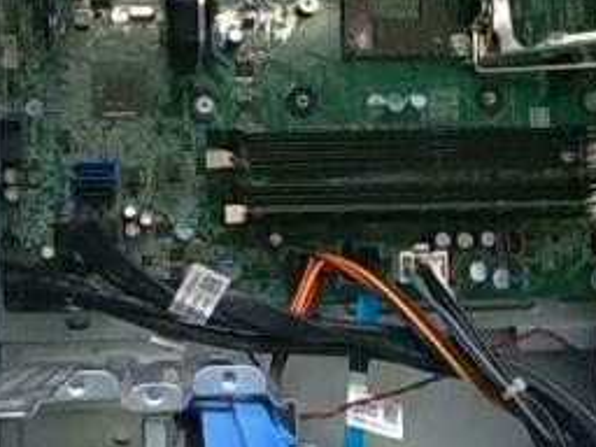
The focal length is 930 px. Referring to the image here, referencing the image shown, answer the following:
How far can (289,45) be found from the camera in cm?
37.1

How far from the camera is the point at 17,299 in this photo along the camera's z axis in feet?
1.12

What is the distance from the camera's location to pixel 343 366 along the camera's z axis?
32.8 cm

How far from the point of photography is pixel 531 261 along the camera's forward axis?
380mm

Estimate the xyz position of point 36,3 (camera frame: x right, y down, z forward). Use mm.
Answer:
(-102, -85, 354)

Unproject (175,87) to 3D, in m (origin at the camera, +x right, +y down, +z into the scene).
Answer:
(-0.048, -0.053, 0.363)

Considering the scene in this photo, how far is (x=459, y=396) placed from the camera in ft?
1.29

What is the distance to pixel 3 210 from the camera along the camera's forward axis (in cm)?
34.7

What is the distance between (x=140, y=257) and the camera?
35.4 centimetres

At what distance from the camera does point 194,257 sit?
357 mm

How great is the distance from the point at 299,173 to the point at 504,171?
8.1 cm

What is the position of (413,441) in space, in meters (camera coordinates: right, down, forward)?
(0.047, 0.091, 0.387)

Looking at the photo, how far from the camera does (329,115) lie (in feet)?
1.22

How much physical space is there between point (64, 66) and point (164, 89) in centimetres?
4.0

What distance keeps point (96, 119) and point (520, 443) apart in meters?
0.22
